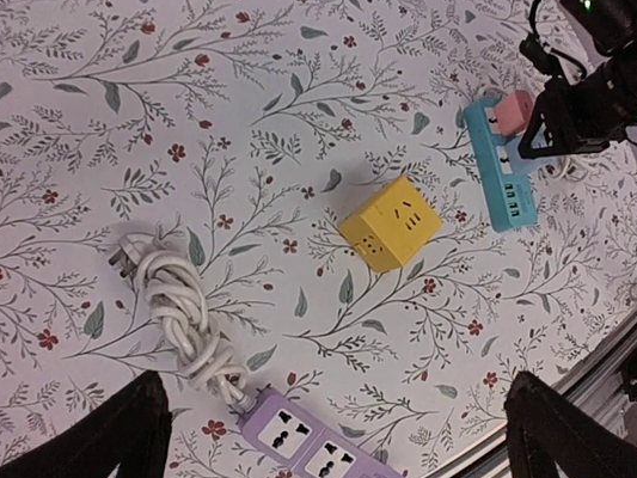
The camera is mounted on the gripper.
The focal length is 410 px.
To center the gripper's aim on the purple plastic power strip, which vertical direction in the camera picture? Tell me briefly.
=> Down in the wrist-cam view.
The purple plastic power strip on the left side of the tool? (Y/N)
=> Y.
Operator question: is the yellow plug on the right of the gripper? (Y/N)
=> Y.
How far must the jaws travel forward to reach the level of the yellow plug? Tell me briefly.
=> That'd be 0.236 metres.
